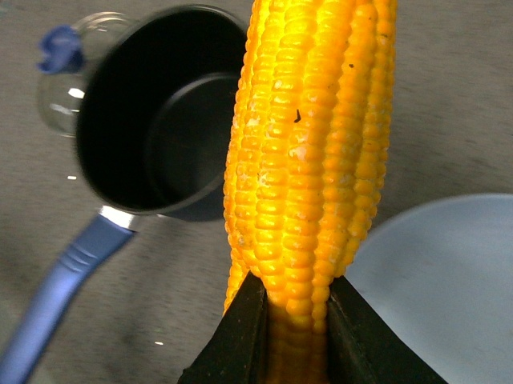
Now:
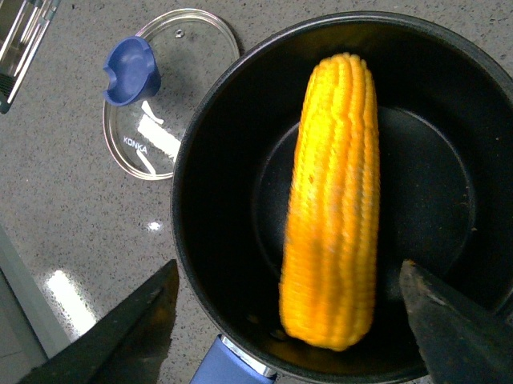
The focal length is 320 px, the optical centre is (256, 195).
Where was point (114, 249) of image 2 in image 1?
[39, 197]
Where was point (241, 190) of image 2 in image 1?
[138, 135]
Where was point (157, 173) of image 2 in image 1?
hidden
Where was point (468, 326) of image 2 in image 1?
on the gripper
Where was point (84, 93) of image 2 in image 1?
[25, 76]
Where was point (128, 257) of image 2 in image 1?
[51, 201]
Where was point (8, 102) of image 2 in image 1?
out of view
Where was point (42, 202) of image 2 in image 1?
out of view
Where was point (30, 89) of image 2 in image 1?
out of view
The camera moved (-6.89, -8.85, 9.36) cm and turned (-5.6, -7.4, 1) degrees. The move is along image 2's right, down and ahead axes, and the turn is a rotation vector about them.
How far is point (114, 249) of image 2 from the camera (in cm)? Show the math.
Same point in image 1: (39, 197)
Lens distortion: small
Without the rotation = (39, 197) rotated by (5.6, 7.4, -1) degrees = (94, 170)
Parallax in y = 170 - 249 = -79 px
Pixels from centre = 170 - 195 = -25 px
Depth = (focal length * move down - pixels from centre * move ahead) / parallax = (320 * (-8.85) - (-25) * 9.36) / (-79) = (-2832 - (-234)) / (-79) = -2598 / (-79) = 32.9 cm
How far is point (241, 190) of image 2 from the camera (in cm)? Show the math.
Same point in image 1: (138, 135)
Lens distortion: small
Without the rotation = (138, 135) rotated by (5.6, 7.4, -1) degrees = (180, 107)
Parallax in y = 107 - 190 = -83 px
Pixels from centre = 107 - 195 = -88 px
Depth = (focal length * move down - pixels from centre * move ahead) / parallax = (320 * (-8.85) - (-88) * 9.36) / (-83) = (-2832 - (-823.68)) / (-83) = -2008.32 / (-83) = 24.2 cm
